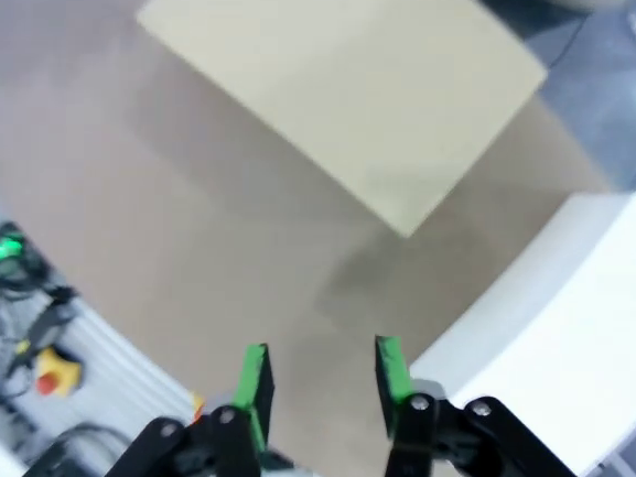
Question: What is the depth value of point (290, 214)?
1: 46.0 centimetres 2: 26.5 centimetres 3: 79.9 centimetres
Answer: 1

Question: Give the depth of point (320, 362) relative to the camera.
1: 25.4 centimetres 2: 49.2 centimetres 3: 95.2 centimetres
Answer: 2

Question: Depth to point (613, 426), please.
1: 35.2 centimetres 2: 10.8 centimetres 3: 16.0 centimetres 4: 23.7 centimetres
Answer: 1

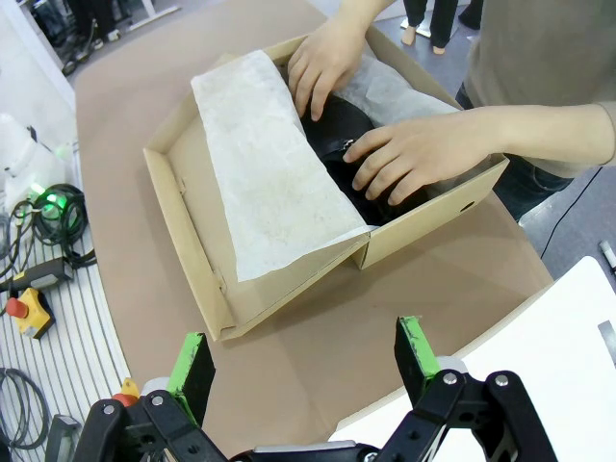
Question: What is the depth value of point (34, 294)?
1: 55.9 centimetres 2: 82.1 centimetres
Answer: 1

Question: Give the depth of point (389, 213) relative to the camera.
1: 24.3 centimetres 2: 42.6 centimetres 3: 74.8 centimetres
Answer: 2

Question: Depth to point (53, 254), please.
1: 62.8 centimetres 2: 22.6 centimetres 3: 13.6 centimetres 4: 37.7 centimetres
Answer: 1

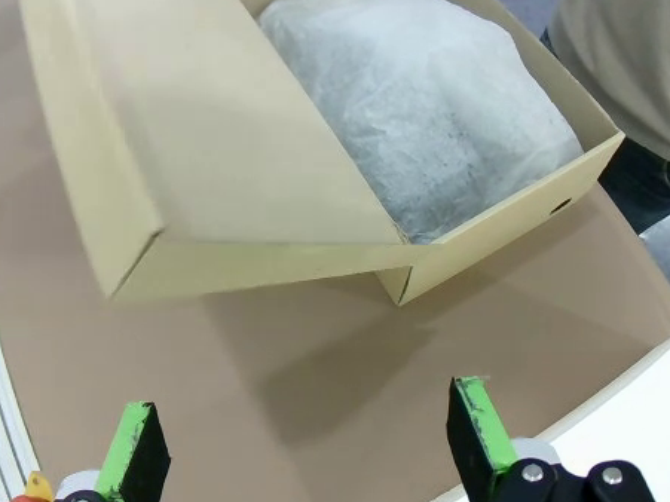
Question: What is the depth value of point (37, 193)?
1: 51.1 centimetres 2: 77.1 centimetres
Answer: 1

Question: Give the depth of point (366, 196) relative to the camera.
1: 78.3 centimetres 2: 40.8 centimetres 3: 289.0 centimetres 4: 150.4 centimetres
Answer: 2

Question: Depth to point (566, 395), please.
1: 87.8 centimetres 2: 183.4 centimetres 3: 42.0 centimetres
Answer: 3

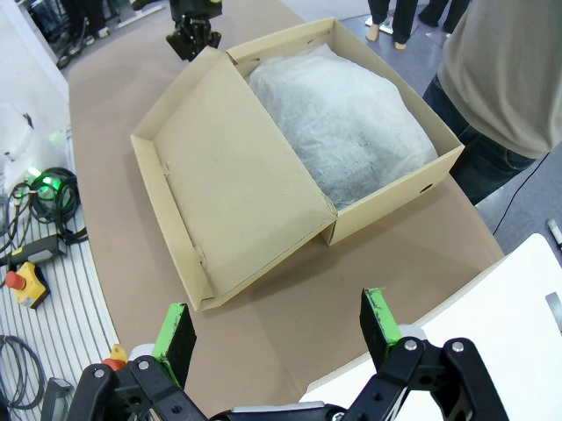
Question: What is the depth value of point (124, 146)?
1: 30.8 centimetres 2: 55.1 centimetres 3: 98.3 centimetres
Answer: 2

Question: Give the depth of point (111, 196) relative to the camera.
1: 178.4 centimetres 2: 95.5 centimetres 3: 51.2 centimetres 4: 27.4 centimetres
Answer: 3

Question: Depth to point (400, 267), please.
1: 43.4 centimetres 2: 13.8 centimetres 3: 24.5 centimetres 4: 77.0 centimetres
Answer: 1

